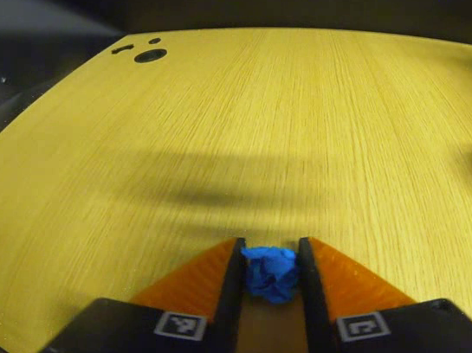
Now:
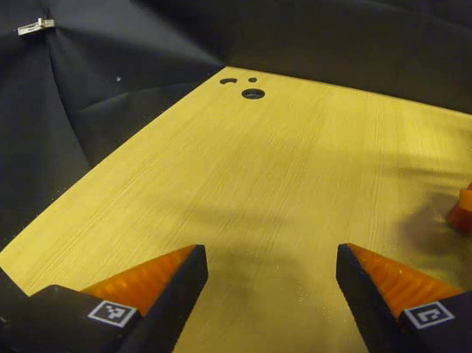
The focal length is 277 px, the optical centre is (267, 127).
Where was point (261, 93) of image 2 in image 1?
[162, 53]
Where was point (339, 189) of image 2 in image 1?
[295, 181]
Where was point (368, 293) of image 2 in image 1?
on the gripper
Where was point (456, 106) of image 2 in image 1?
[439, 34]
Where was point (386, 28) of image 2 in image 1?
out of view
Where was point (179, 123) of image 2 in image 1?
[44, 114]
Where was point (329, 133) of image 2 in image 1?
[263, 86]
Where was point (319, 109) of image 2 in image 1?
[244, 58]
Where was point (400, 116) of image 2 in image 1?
[367, 53]
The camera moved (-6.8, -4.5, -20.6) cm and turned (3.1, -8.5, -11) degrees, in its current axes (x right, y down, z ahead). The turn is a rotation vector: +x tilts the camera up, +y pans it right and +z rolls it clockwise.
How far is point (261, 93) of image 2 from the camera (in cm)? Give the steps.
In image 1: (162, 53)
Lens distortion: too large to triangulate
Depth by eye ~ 65.8 cm
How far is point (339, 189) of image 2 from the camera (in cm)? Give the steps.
In image 1: (295, 181)
Lens distortion: too large to triangulate
Depth by eye ~ 39.1 cm
